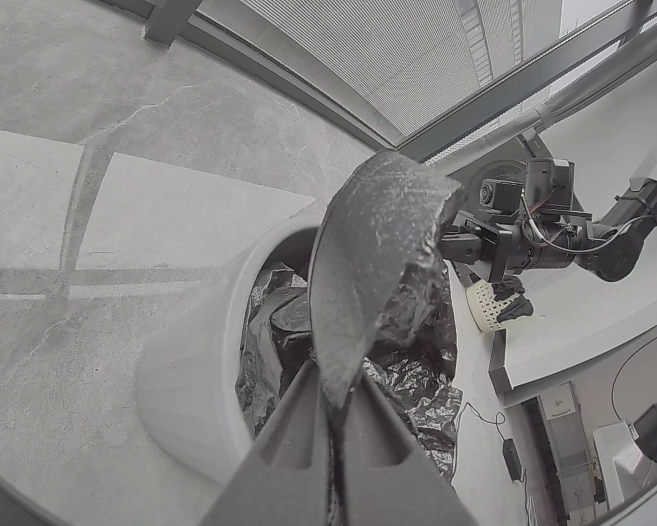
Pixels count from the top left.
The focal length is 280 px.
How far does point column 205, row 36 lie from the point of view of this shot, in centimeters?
about 53.0 cm

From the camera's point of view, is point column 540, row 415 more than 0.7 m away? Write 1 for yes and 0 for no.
1

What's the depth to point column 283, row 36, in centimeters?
about 65.1 cm

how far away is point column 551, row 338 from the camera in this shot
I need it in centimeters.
about 125.4 cm

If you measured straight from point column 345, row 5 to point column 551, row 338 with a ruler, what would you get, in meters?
about 1.752 m

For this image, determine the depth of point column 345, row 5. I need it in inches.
about 23.8 in

